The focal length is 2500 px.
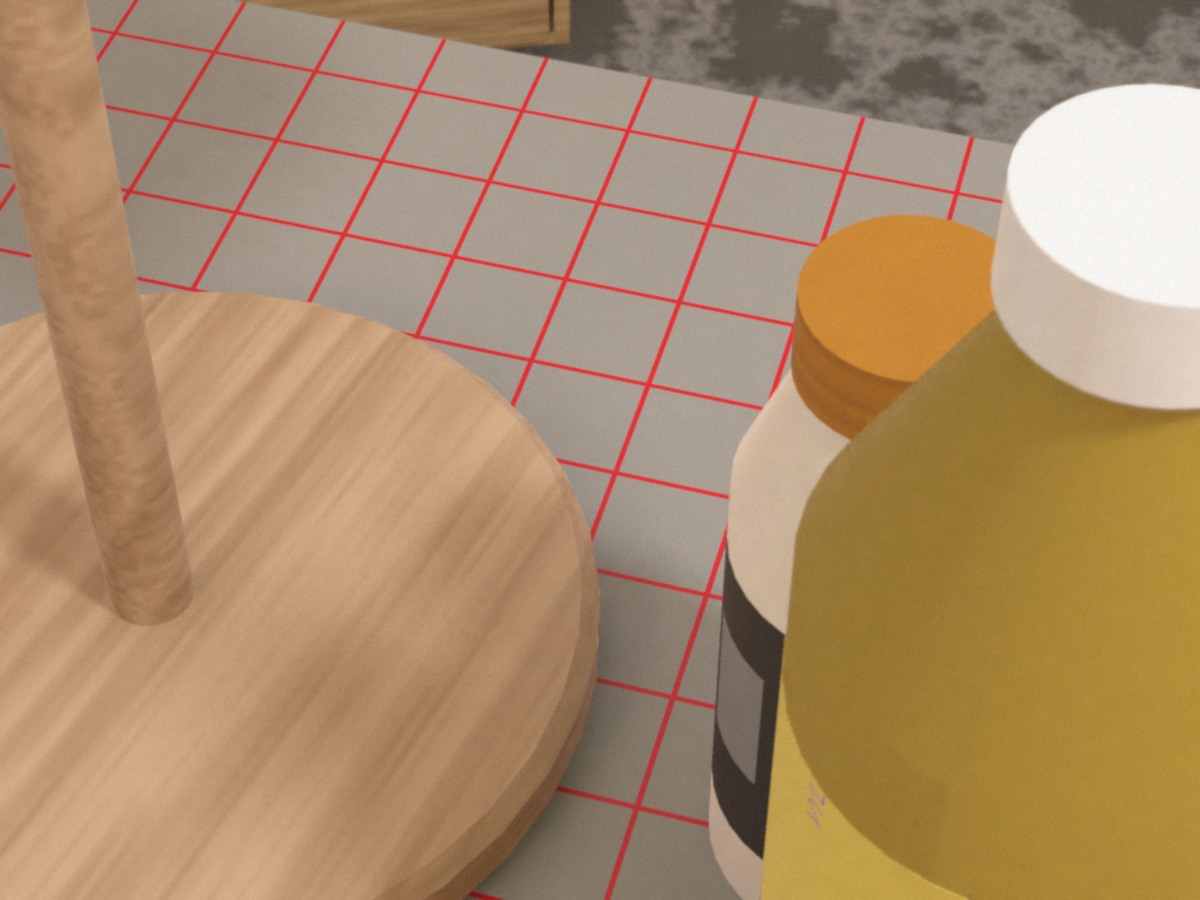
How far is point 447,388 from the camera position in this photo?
1.464 feet

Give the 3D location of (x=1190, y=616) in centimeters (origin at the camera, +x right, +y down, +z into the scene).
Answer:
(5.7, 1.6, 24.1)

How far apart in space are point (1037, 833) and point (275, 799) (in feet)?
0.545

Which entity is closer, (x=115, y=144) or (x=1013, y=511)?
(x=1013, y=511)

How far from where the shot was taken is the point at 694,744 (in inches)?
16.21

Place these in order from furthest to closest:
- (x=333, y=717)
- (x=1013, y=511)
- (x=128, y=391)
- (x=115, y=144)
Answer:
(x=115, y=144) → (x=333, y=717) → (x=128, y=391) → (x=1013, y=511)

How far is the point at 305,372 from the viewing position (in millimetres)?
449

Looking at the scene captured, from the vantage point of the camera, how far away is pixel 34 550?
421mm

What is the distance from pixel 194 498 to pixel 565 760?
0.264ft

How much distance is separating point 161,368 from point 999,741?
0.238m

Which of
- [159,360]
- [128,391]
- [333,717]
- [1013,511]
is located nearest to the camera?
[1013,511]

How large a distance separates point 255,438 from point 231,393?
0.012m

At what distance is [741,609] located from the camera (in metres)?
0.346

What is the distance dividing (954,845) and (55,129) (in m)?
0.155

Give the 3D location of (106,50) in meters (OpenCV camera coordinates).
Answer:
(-0.105, -0.085, 0.531)

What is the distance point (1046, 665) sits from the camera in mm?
243

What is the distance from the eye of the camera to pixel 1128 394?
0.227 m

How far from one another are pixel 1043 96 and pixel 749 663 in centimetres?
153.3

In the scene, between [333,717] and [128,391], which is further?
[333,717]

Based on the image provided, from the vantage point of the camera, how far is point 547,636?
1.342 ft

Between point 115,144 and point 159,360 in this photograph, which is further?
point 115,144

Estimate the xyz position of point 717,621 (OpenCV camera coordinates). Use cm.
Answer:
(2.0, 2.9, 42.9)

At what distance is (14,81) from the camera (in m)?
0.326
